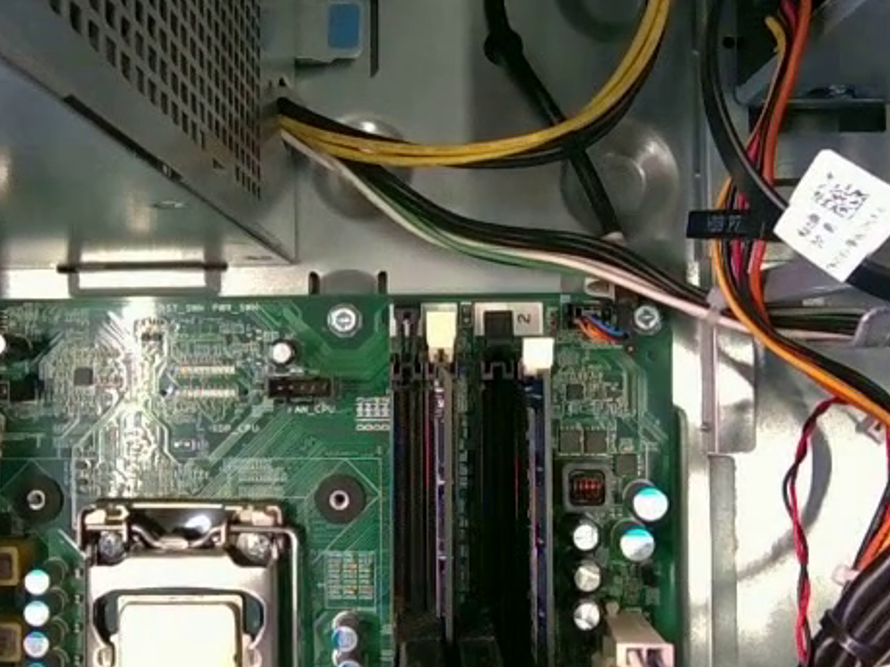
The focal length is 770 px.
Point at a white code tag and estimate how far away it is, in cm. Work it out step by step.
Position in the image: (844, 212)
Edges: (794, 190), (883, 243)
Apparent size = sqrt((883 - 794)**2 + (243 - 190)**2) = 104 px
Physical size ~ 1.4 cm
Depth = focal length * physical size / apparent size = 770 * 1.4 / 104 = 10.4 cm
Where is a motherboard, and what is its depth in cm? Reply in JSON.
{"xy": [204, 388], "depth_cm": 18.8}
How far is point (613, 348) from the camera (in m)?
0.183
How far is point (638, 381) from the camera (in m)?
0.183
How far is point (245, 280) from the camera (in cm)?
19.3
